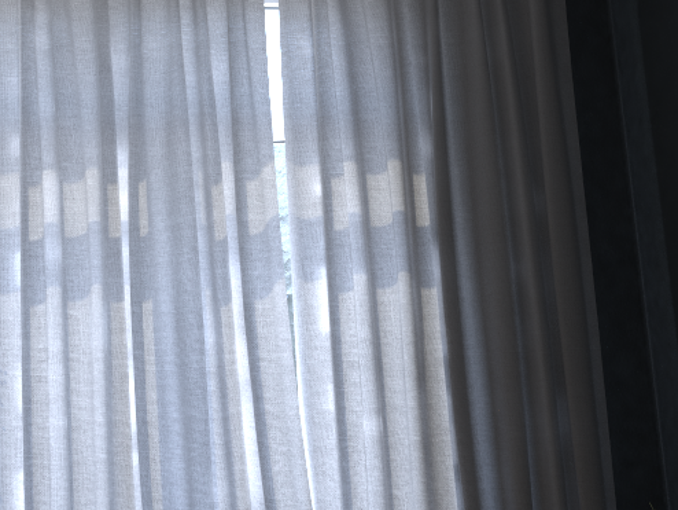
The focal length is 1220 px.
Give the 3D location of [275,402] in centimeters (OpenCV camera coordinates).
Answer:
(-19, 42, 353)

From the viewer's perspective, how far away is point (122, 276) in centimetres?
352

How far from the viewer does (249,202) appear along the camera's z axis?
3.62 m

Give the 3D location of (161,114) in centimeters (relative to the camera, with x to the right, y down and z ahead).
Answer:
(-54, -43, 366)

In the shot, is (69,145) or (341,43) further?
(341,43)

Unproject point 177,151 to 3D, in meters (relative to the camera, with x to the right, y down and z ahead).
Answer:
(-0.48, -0.31, 3.61)

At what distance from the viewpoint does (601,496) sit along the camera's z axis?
3695 mm

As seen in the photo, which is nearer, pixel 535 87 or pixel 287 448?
pixel 287 448

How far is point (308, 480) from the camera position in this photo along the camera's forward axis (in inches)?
140

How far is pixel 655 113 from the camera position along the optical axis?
12.8ft

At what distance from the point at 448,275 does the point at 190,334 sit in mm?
799

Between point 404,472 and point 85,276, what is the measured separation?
1088 millimetres

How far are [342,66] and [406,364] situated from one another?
3.10 ft

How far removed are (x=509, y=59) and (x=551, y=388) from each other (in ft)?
3.36

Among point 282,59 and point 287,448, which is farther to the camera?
point 282,59

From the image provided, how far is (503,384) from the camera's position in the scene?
145 inches

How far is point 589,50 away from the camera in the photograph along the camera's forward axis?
415 centimetres

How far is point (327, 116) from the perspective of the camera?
3710 millimetres

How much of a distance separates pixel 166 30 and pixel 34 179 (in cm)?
62

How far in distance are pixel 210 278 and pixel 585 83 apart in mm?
1471

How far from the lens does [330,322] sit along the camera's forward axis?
3.62 m
